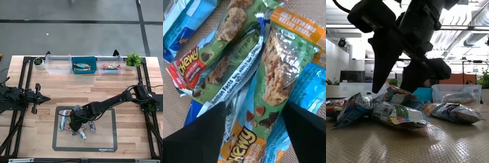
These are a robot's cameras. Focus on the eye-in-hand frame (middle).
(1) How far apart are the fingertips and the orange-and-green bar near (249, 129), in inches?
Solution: 0.6 in.
